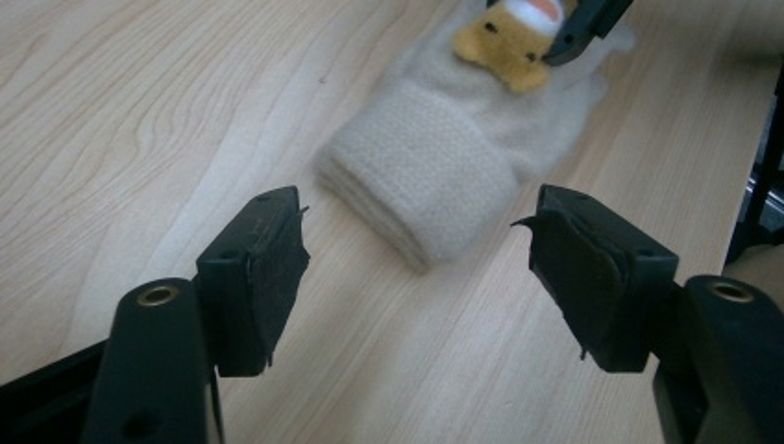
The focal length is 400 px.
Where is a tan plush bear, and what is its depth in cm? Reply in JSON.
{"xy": [505, 41], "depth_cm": 15.5}
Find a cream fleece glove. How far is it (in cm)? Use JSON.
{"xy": [428, 161], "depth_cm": 16.0}
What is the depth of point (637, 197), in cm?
22.1
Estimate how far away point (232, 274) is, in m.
0.07
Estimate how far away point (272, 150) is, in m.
0.19
